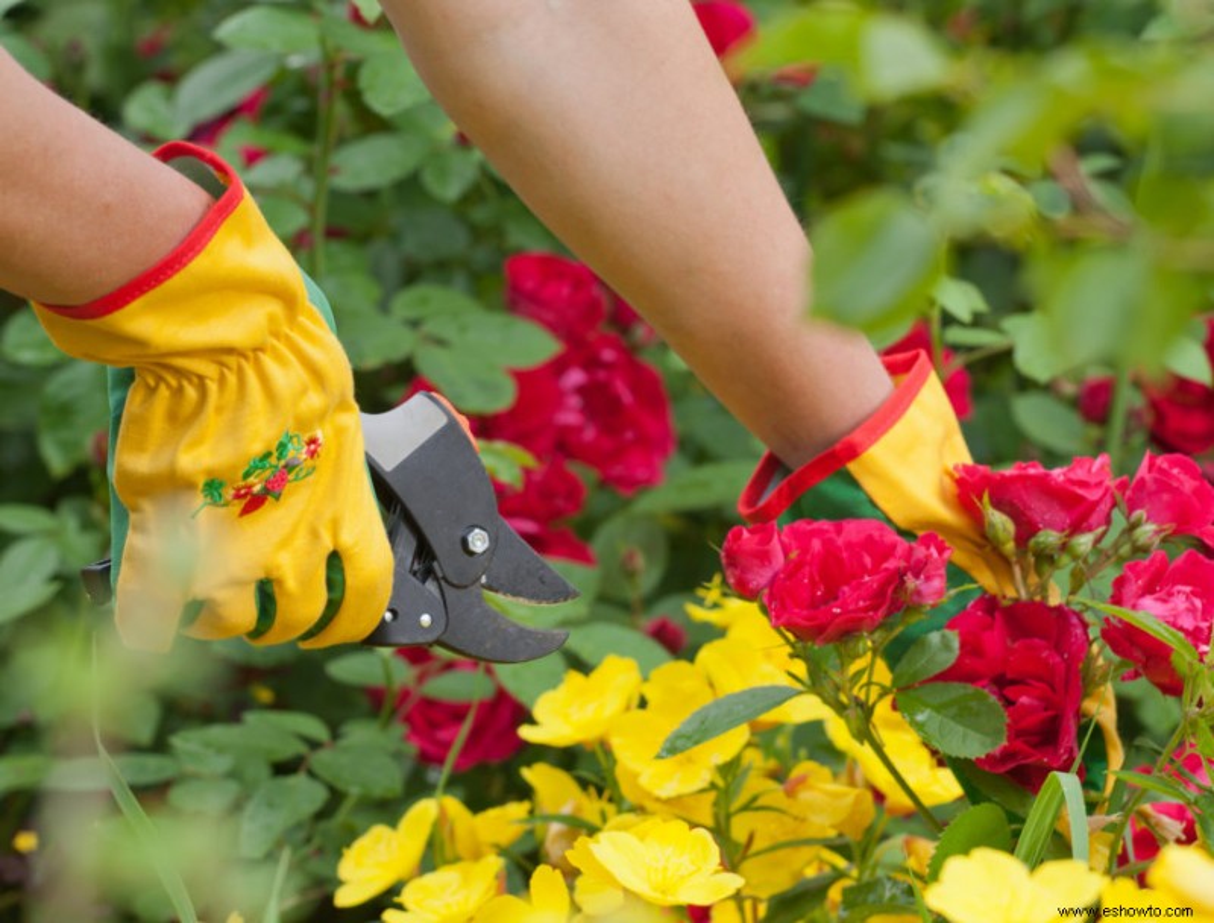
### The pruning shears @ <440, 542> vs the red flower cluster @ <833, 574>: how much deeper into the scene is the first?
135 mm

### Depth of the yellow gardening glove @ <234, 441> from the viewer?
905 mm

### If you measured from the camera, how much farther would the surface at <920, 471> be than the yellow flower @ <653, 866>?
137 mm

